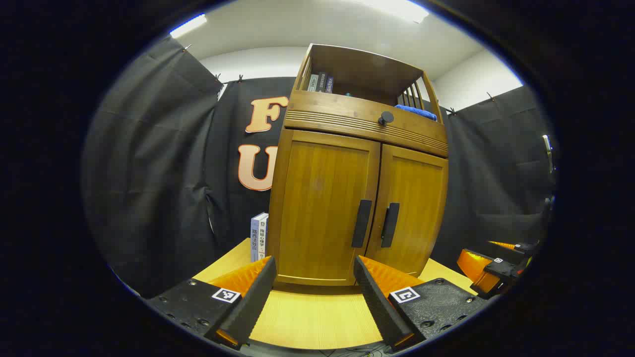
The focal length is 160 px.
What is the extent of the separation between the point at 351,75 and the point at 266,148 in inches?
27.24

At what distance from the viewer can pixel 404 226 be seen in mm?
390

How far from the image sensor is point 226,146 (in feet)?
2.999

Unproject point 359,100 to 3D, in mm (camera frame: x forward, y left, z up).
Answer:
(404, -129, 272)

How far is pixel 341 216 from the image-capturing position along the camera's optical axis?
38.7 cm

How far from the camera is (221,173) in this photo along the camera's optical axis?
90.9cm

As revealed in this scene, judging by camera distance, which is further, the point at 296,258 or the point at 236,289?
the point at 296,258

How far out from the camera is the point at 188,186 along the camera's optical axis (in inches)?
28.76

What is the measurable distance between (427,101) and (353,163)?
45.00 inches

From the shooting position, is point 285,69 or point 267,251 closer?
point 267,251

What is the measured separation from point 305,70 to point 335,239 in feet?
2.212

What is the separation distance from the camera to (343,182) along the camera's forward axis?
1.274ft

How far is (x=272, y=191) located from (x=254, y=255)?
426 mm

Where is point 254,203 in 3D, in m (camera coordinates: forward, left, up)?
(0.924, 0.384, -0.156)

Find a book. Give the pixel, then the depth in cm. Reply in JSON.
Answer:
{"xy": [262, 236], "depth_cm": 58.6}

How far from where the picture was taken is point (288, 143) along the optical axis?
0.382 m

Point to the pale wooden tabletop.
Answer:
(312, 317)

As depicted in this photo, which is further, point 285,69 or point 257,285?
point 285,69

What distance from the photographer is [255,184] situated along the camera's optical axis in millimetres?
908
